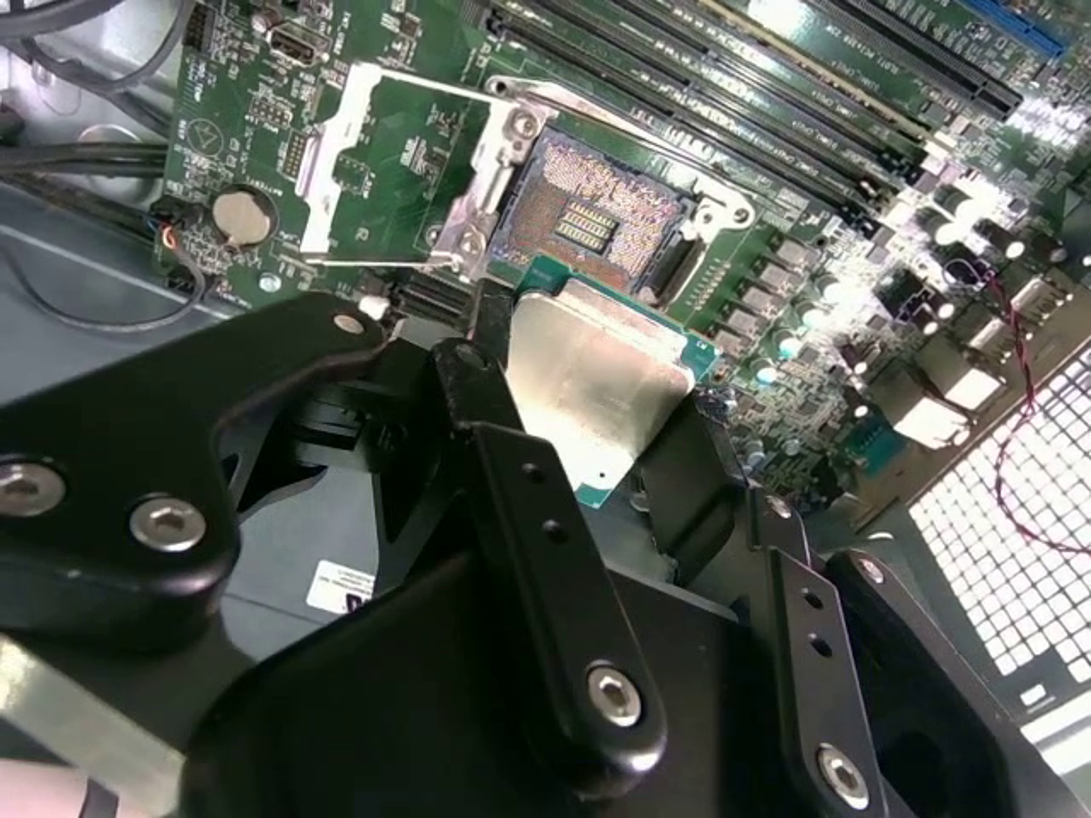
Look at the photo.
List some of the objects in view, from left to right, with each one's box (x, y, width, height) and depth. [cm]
black cable: [0, 245, 208, 89]; 25.0 cm
black cable: [0, 160, 164, 19]; 24.4 cm
black cable: [0, 174, 152, 70]; 25.7 cm
black cable: [0, 141, 167, 29]; 24.0 cm
black cable: [7, 43, 163, 93]; 23.6 cm
black cable: [10, 0, 188, 95]; 23.1 cm
green computer motherboard: [167, 0, 924, 499]; 23.2 cm
red wire: [989, 276, 102, 278]; 23.4 cm

